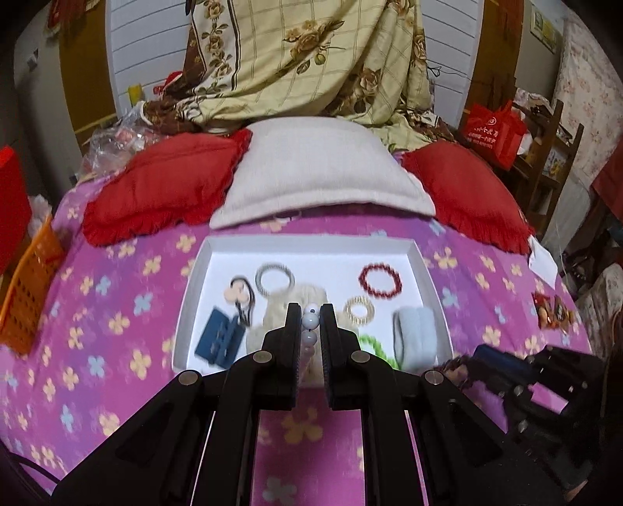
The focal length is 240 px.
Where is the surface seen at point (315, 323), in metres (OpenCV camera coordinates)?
(0.004, 0.037, 0.125)

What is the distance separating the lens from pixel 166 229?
404 millimetres

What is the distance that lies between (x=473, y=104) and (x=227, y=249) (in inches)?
55.97

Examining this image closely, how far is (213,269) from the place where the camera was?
1.150 ft

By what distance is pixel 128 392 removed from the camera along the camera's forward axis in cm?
21.0

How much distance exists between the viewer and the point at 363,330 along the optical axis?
0.300 meters

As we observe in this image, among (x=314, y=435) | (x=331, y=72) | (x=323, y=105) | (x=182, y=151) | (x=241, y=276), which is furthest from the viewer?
(x=323, y=105)

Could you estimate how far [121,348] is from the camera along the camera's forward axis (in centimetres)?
24.8

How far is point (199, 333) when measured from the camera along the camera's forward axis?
0.281 metres

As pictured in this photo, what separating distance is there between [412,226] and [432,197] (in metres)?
0.109

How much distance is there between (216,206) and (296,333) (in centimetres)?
37.4

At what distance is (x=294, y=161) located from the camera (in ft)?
1.320

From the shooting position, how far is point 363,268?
0.367 meters

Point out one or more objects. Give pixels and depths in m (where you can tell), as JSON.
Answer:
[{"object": "white tray", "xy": [194, 280], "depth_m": 0.311}, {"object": "blue clip", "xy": [217, 337], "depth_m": 0.241}, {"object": "pale bead necklace", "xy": [310, 321]}, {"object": "orange basket", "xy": [27, 292]}]

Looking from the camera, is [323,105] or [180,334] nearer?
[180,334]

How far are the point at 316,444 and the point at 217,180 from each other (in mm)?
449

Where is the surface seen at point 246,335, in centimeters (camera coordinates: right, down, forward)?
(-7.9, 10.3, 28.8)

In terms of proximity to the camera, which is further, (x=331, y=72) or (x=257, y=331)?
(x=331, y=72)
